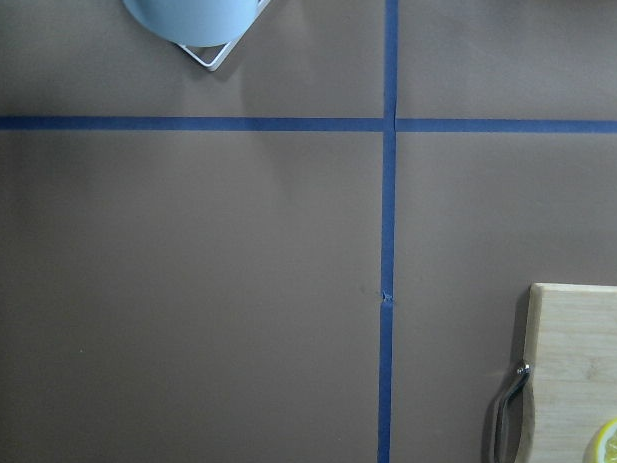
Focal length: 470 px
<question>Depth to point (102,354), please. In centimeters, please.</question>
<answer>36.1</answer>
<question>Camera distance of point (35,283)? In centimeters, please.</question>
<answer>35.4</answer>
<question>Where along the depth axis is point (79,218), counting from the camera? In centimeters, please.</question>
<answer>35.1</answer>
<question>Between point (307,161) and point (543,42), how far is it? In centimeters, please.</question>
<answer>20.0</answer>
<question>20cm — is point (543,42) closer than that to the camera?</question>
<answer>no</answer>
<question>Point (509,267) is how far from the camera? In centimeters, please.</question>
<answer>36.6</answer>
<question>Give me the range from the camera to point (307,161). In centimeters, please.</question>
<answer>35.4</answer>
